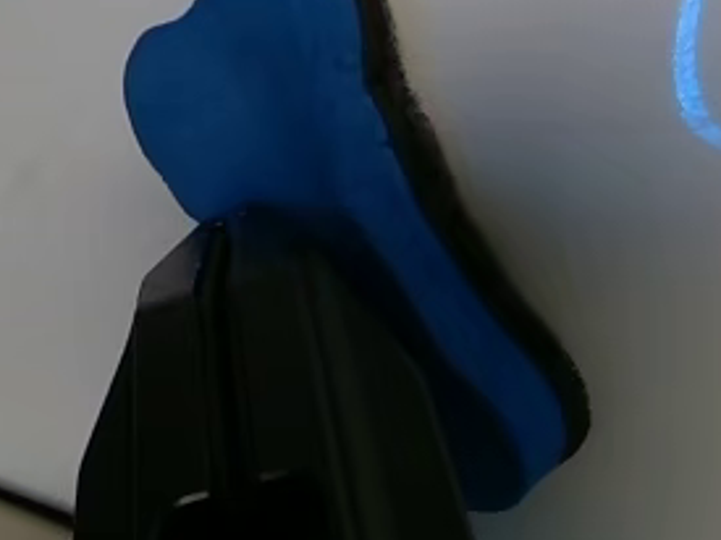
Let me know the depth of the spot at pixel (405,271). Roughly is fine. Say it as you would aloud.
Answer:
Twelve centimetres.
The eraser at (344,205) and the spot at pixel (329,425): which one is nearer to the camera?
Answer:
The spot at pixel (329,425).
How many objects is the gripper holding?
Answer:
Just one
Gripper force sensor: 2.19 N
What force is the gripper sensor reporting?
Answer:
The gripper force sensor reads 2.19 N.
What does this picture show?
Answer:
A black gripper is holding a blue eraser with a dark pad over a pale, whiteboard-like surface.
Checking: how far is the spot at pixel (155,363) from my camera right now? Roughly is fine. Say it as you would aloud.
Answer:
Nine centimetres.
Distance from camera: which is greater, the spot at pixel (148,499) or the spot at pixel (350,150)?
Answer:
The spot at pixel (350,150).
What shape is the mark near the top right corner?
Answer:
It is a curved line.
